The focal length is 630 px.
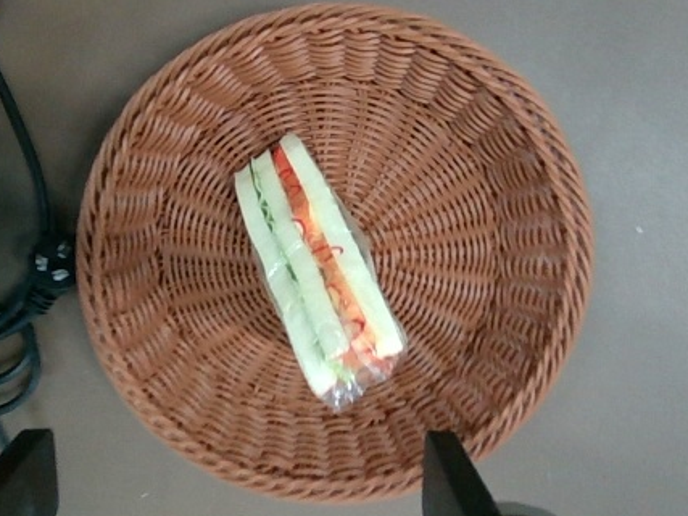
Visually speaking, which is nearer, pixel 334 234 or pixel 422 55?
pixel 334 234

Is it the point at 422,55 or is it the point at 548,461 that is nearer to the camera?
the point at 422,55

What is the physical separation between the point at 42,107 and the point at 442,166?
0.254 meters

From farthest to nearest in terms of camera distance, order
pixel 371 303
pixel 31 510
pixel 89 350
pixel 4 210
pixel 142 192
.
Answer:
pixel 89 350 > pixel 4 210 > pixel 142 192 > pixel 371 303 > pixel 31 510

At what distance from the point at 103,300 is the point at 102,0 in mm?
184

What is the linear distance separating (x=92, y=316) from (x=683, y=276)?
0.377 metres

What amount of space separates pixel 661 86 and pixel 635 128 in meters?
0.029

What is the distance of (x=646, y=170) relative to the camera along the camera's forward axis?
1.350ft

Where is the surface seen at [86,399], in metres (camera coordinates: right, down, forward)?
(-0.180, 0.098, 0.424)

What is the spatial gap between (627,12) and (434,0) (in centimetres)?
11.8

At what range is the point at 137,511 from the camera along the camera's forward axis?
0.445 metres

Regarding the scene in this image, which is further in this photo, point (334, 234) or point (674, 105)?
point (674, 105)

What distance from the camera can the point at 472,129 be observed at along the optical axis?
37.5cm

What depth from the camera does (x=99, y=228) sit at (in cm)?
34.2

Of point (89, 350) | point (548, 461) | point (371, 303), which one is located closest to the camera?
point (371, 303)

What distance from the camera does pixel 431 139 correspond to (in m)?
0.383

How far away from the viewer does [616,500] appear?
0.463 meters

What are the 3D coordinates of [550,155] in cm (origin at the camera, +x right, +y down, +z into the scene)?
(11.0, -5.6, 34.6)

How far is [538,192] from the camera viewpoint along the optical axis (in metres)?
0.363

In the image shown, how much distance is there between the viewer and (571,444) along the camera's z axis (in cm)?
45.1

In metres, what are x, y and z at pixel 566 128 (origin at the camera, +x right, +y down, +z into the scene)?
(0.139, -0.082, 0.403)

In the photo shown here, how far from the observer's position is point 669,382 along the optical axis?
445mm

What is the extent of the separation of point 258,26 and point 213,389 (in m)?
0.228
